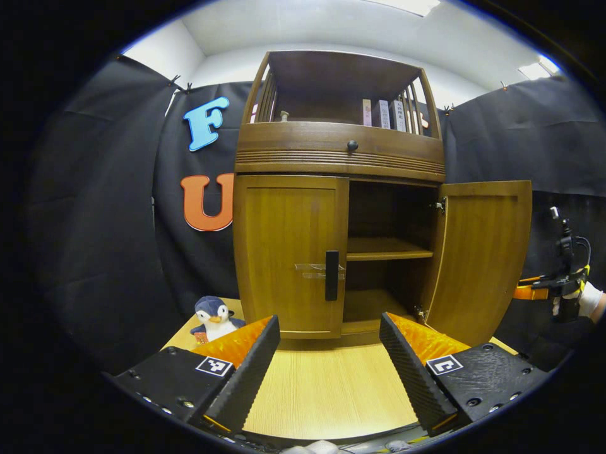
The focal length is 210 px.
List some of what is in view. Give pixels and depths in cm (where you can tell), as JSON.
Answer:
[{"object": "inner shelf", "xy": [388, 248], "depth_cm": 53.5}, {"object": "shoe cabinet", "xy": [336, 151], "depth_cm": 43.3}, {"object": "tabletop", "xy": [324, 384]}]

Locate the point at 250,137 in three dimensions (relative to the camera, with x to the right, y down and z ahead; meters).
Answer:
(-0.133, -0.241, 0.429)

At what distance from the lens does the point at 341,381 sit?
370 mm

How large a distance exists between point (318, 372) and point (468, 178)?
136.0 centimetres

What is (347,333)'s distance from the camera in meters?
0.518

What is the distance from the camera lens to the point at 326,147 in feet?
1.420

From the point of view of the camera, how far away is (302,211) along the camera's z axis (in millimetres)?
452

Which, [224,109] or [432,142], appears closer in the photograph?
[432,142]

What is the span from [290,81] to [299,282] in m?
0.808

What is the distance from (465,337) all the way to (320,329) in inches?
15.61

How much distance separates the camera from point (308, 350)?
524mm

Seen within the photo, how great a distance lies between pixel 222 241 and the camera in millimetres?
874

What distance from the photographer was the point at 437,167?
42.5 centimetres

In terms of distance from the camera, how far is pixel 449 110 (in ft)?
2.981

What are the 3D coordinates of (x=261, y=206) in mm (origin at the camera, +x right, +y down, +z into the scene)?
(-94, -52, 448)

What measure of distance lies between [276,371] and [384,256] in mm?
470

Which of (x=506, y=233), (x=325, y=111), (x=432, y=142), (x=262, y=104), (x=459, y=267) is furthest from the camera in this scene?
(x=325, y=111)

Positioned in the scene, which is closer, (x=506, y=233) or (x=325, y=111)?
(x=506, y=233)
